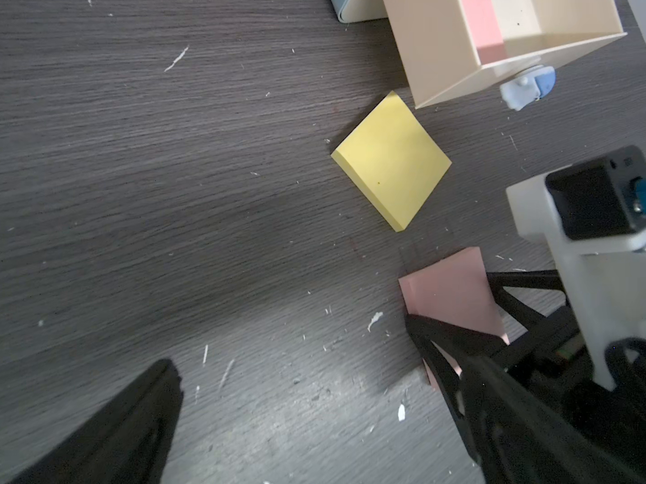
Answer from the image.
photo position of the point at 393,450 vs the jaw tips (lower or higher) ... lower
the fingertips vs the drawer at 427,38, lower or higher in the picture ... lower
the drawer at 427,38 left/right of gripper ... right
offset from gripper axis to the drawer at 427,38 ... 6.7 centimeters right / 9.0 centimeters up
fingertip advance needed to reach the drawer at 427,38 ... 13.9 centimeters
